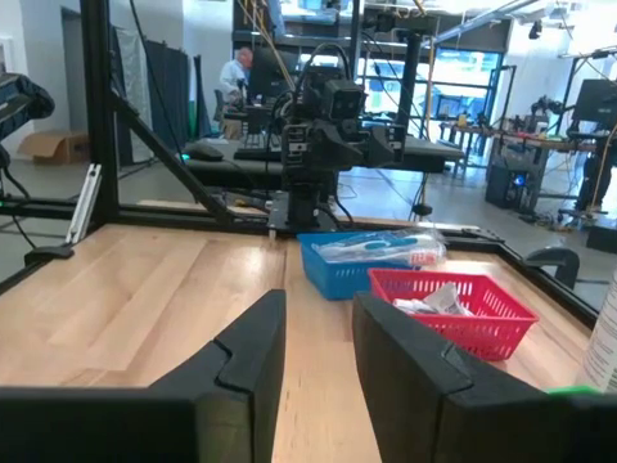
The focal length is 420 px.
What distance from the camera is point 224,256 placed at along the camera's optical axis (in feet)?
2.140

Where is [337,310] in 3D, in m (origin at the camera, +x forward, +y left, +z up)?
(0.523, -0.035, -0.098)

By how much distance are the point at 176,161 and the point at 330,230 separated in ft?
0.985

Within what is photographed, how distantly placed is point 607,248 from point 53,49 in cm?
580.9

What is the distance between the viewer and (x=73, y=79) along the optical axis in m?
4.749

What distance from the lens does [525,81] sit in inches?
170.69

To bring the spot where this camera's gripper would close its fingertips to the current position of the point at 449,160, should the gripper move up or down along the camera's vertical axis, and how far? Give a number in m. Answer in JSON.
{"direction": "up", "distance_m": 0.208}

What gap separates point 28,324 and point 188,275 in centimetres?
20.0

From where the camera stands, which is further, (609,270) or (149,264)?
(609,270)

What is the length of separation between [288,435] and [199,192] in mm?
516

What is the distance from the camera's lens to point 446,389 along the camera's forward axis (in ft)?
0.201

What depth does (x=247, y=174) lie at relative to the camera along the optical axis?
105.8 cm

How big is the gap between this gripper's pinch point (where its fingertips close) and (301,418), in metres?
0.269

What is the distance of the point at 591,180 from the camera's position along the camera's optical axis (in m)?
4.018

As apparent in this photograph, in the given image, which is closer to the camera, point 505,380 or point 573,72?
point 505,380

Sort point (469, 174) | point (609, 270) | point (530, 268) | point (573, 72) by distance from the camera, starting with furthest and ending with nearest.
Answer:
1. point (469, 174)
2. point (573, 72)
3. point (609, 270)
4. point (530, 268)

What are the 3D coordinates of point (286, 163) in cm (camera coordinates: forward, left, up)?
(58.1, 3.2, 9.3)

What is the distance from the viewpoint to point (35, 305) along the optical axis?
0.457 meters

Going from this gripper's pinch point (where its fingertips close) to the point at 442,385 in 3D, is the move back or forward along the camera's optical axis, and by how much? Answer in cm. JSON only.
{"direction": "back", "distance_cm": 4.7}

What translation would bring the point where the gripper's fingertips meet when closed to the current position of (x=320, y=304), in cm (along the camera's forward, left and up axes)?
(42.8, -1.0, -7.4)

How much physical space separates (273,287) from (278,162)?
0.558 metres

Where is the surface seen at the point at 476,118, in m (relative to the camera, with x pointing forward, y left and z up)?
(4.446, -1.743, 1.172)

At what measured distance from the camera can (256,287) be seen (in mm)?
563

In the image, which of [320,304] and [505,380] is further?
[320,304]

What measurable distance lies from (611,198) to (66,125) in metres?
5.897

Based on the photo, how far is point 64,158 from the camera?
4.608m

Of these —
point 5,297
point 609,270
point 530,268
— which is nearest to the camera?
point 5,297
